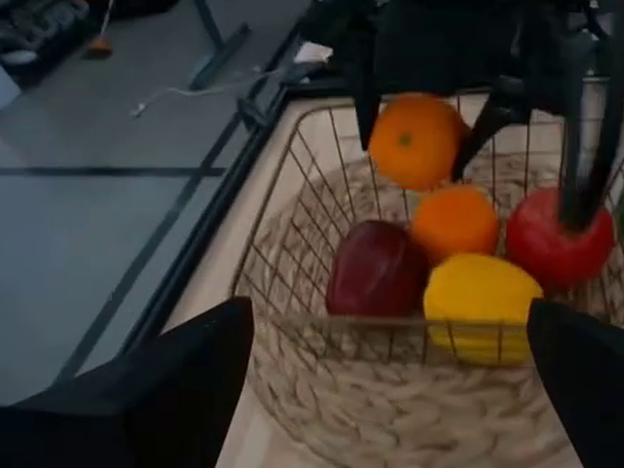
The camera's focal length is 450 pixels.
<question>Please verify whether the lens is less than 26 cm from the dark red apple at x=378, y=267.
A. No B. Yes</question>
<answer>A.</answer>
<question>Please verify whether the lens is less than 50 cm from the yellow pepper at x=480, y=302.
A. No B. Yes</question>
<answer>B.</answer>
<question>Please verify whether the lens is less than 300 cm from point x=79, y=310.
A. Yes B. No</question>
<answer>A.</answer>
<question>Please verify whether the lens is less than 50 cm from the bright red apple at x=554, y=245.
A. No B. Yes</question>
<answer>B.</answer>
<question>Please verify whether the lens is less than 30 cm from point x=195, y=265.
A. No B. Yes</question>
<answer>A.</answer>
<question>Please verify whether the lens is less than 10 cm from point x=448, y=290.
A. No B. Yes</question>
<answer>A.</answer>
